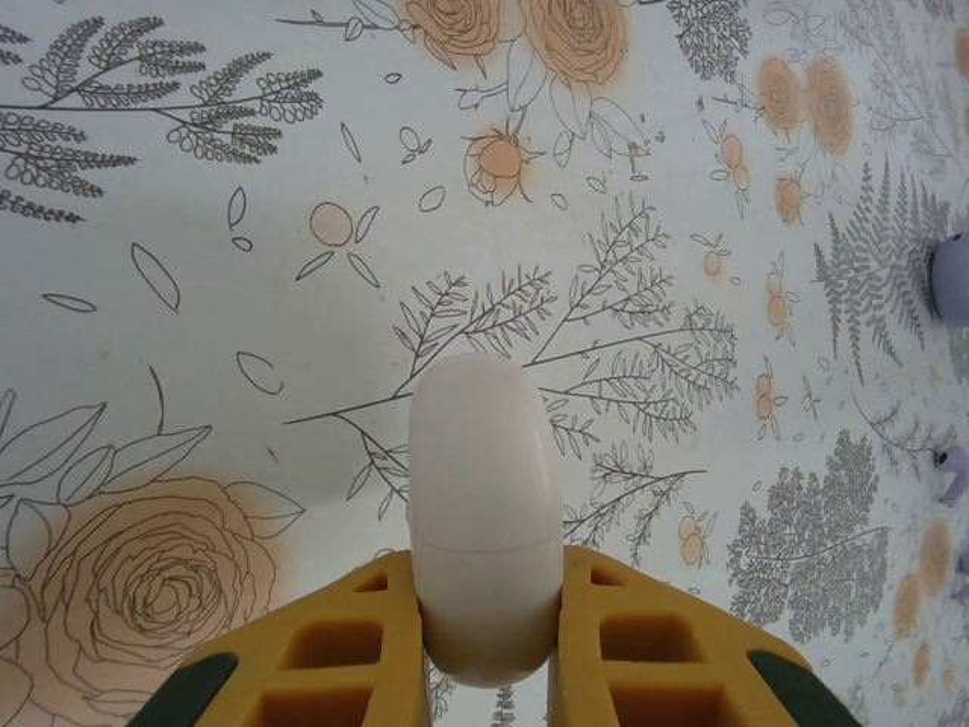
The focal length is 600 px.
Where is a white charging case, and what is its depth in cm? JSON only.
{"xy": [482, 499], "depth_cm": 7.2}
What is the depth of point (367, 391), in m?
0.128
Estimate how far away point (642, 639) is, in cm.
7.2
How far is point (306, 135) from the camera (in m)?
0.121
